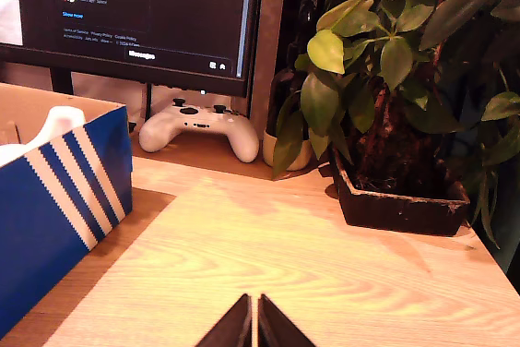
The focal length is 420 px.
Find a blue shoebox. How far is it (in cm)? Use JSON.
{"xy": [23, 222], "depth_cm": 27.2}
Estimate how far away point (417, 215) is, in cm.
43.1
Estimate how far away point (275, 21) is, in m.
0.516
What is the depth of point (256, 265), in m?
0.372
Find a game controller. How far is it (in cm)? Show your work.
Location: (179, 118)
Edges: (145, 123), (256, 134)
Size in pixels = sqrt((256 - 145)**2 + (134 - 123)**2) = 112 px
Real size ~ 14.8 cm
Depth = focal length * real size / size in pixels = 420 * 14.8 / 112 = 55.5 cm
